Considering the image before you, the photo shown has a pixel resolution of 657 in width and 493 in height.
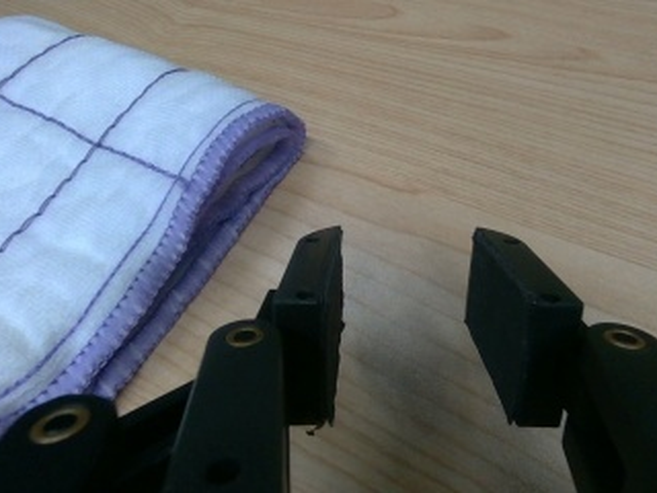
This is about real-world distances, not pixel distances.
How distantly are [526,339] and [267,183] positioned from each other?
0.330ft

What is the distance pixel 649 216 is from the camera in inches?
5.08

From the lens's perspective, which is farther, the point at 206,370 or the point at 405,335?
the point at 405,335

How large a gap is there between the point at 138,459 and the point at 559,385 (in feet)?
0.216

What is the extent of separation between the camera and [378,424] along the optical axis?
0.107 metres

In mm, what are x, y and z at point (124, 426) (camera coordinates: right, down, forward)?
(-29, 26, 66)

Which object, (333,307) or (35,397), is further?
(35,397)

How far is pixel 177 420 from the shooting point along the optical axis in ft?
0.227

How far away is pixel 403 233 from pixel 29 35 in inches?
5.89

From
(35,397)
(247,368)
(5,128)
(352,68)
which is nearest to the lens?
(247,368)

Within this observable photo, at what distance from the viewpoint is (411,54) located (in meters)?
0.183

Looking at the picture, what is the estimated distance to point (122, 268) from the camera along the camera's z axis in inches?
4.62

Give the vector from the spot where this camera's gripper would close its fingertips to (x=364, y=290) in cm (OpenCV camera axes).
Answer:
(-0.7, 0.6, 1.6)

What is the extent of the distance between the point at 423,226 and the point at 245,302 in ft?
0.190

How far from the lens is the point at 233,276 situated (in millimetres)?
134

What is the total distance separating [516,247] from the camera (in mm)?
86

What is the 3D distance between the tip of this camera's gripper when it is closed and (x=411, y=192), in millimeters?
42

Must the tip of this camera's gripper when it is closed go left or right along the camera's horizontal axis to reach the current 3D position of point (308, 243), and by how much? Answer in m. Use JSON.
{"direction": "left", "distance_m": 0.021}

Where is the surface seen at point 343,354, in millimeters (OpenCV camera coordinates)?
(4, 28, 118)

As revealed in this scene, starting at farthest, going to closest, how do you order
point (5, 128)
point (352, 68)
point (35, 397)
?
point (352, 68) → point (5, 128) → point (35, 397)

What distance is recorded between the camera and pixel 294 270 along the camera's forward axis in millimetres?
83

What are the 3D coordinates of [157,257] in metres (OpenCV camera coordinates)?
(-0.044, 0.003, 0.118)

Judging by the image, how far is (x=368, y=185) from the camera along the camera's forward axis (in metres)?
0.148

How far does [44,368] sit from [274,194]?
79 mm

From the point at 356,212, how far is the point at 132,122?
0.238 feet

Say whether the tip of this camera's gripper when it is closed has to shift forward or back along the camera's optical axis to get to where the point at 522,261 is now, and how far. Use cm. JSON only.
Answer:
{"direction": "back", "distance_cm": 3.1}
